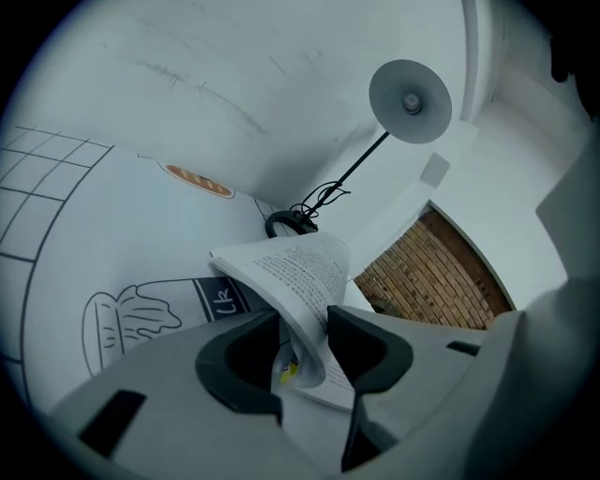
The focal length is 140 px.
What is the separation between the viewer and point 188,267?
0.388 feet

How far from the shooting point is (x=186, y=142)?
0.182 metres

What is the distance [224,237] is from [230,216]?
0.057 metres

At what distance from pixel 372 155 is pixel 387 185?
0.998 feet

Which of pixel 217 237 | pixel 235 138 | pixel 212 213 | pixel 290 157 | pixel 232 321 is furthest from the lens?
pixel 290 157

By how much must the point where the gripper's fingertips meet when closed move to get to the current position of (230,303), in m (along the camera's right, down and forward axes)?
(-0.076, 0.009, 0.010)

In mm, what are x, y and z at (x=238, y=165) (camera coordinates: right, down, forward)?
(-133, -156, 270)

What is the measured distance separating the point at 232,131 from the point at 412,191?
3.868ft

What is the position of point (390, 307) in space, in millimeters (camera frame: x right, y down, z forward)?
(720, 557, 965)

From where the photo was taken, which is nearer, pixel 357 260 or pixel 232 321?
pixel 232 321

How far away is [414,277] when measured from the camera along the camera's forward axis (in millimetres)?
944

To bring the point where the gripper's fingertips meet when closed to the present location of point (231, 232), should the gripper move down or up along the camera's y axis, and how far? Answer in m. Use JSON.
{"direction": "up", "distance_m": 0.062}

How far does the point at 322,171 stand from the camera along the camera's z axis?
40.2cm

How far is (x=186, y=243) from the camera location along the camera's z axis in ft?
0.435

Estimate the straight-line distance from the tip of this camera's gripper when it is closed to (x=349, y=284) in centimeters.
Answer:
29.1

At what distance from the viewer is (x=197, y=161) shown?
217 mm

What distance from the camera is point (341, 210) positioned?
0.623m

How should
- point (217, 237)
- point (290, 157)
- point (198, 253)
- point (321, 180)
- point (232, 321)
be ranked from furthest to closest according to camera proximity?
1. point (321, 180)
2. point (290, 157)
3. point (217, 237)
4. point (198, 253)
5. point (232, 321)

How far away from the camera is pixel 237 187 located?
30.3cm

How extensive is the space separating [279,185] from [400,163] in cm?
65.2

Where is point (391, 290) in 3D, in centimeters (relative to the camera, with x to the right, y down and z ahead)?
(76.1, 44.0, 103.7)

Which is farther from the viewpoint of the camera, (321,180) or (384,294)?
(384,294)

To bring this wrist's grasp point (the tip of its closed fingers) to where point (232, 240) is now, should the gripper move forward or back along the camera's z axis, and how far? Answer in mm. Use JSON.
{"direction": "forward", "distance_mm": 79}

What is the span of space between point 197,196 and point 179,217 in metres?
0.065

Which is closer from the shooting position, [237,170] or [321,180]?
[237,170]

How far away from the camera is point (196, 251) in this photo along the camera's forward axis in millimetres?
136

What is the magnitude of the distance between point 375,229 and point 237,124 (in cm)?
106.2
